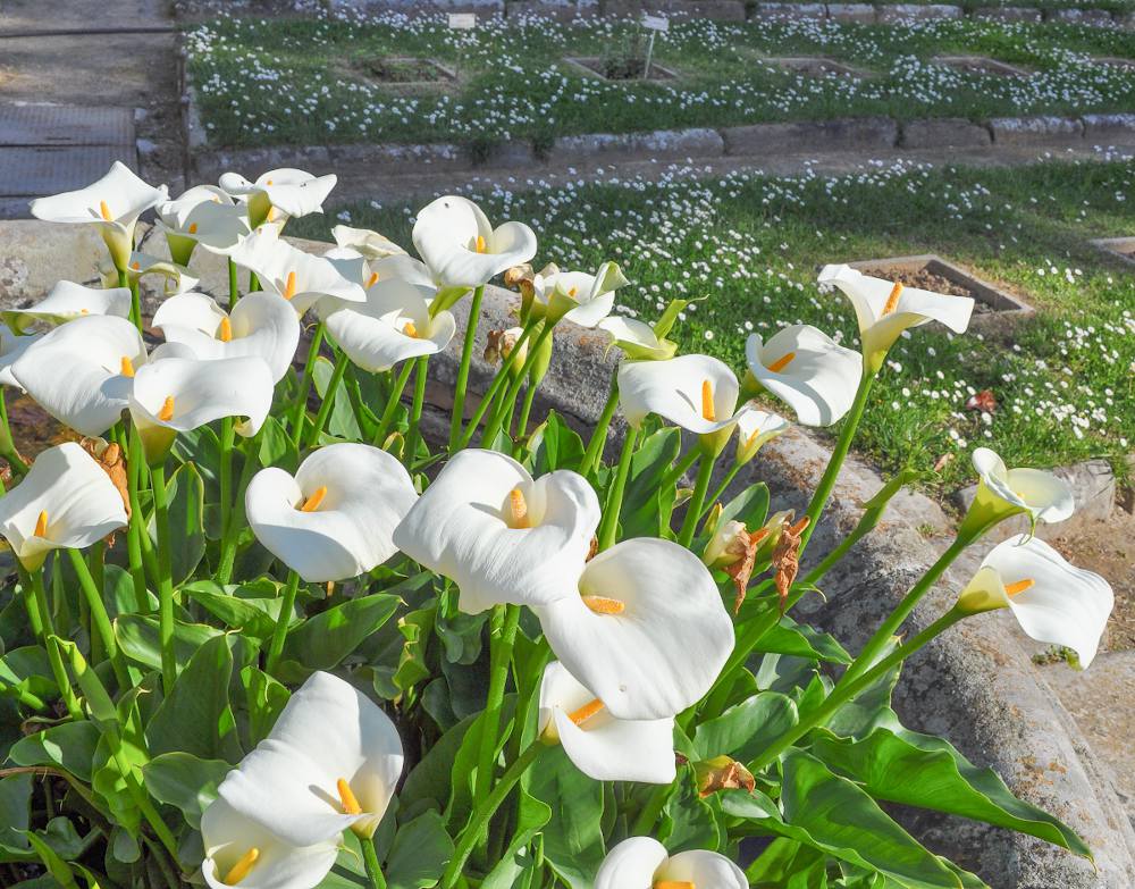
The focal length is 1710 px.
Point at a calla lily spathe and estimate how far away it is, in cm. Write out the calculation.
Position in the image: (501, 530)
Endpoints: (398, 526), (594, 533)
Apparent size = sqrt((594 - 398)^2 + (533 - 526)^2) = 196 px
Actual size: about 13.2 cm
Depth = focal length * actual size / apparent size = 1710 * 13.2 / 196 = 115.2 cm
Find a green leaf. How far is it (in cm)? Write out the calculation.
Position in the image: (939, 782)
Endpoints: (818, 735), (1091, 850)
Apparent size = sqrt((1091 - 818)^2 + (850 - 735)^2) = 296 px
Actual size: about 22.8 cm
Depth = focal length * actual size / apparent size = 1710 * 22.8 / 296 = 131.7 cm
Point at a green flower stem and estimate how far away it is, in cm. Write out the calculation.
Position in the image: (164, 578)
Endpoints: (159, 462), (168, 692)
Apparent size = sqrt((168 - 159)^2 + (692 - 462)^2) = 230 px
Actual size: about 17.5 cm
Depth = focal length * actual size / apparent size = 1710 * 17.5 / 230 = 130.1 cm
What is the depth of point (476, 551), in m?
1.141
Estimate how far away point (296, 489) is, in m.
1.253
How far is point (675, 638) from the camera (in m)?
1.141
